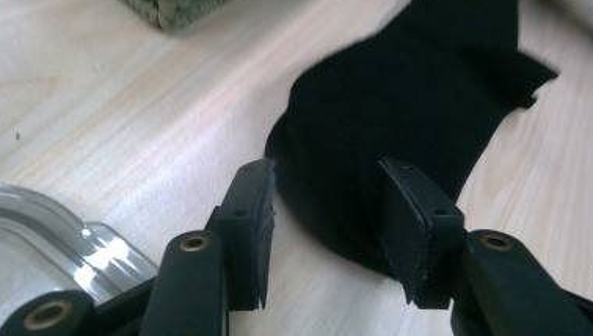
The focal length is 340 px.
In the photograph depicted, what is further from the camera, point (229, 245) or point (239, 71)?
point (239, 71)

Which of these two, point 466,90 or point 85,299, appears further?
point 466,90

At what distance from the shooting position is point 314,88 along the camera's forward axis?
145mm

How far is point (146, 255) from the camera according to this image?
0.105 m

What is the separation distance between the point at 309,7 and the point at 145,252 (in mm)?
142

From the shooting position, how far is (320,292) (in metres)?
0.119

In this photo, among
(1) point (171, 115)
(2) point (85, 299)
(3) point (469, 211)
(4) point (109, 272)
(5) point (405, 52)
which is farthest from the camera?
(5) point (405, 52)

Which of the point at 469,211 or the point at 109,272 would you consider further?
the point at 469,211

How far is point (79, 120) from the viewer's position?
11.3 centimetres

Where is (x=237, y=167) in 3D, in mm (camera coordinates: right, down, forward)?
(-22, 0, 127)

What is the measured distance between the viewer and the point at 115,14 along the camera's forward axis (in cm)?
13.4

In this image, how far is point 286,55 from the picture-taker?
158 millimetres

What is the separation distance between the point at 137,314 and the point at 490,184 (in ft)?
0.552

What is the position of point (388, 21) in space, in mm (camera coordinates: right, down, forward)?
(53, -85, 195)

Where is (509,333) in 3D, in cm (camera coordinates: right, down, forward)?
(3.2, 2.5, 5.1)

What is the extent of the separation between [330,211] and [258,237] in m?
0.044

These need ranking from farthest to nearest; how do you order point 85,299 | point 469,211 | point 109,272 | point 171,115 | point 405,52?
point 405,52 → point 469,211 → point 171,115 → point 109,272 → point 85,299

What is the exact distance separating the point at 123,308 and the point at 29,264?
0.167ft

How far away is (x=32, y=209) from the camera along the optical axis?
9.7cm

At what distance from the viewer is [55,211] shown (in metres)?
0.099

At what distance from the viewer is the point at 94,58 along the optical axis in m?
0.124

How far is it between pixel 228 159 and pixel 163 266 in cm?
6.8

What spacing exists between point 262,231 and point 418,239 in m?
0.035
